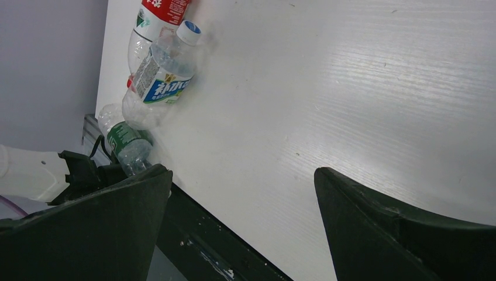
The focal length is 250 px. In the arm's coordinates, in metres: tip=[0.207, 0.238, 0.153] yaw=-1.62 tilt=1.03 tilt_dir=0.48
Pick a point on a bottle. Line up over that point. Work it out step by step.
Bottle: at (166, 71)
Where the gripper would land: (333, 153)
Offset right in the image ≈ -0.216 m
Offset up in the image ≈ 0.103 m
Image right, in the arm's axes = (cos(yaw), sin(yaw)) = (cos(-1.62), sin(-1.62)) = (-0.049, -0.999)
Image up, in the arm's axes = (-sin(yaw), cos(yaw)) = (0.999, -0.049)
Move = offset right × image right + offset up × image up = -0.216 × (-0.049, -0.999) + 0.103 × (0.999, -0.049) = (0.113, 0.211) m
Target = tip + move = (0.207, 0.238) + (0.113, 0.211) = (0.320, 0.449) m
Length of the move = √(0.113² + 0.211²) = 0.239 m
Lined up before the move (within 0.02 m)? 0.239 ≥ 0.02, so no
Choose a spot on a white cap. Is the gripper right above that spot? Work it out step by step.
White cap: at (188, 32)
Where the gripper would land: (333, 153)
Offset right in the image ≈ -0.182 m
Offset up in the image ≈ 0.153 m
Image right, in the arm's axes = (cos(yaw), sin(yaw)) = (cos(-1.62), sin(-1.62)) = (-0.049, -0.999)
Image up, in the arm's axes = (-sin(yaw), cos(yaw)) = (0.999, -0.049)
Move = offset right × image right + offset up × image up = -0.182 × (-0.049, -0.999) + 0.153 × (0.999, -0.049) = (0.162, 0.174) m
Target = tip + move = (0.207, 0.238) + (0.162, 0.174) = (0.369, 0.412) m
Length of the move = √(0.162² + 0.174²) = 0.238 m
Lined up (within 0.02 m)? 0.238 ≥ 0.02, so no
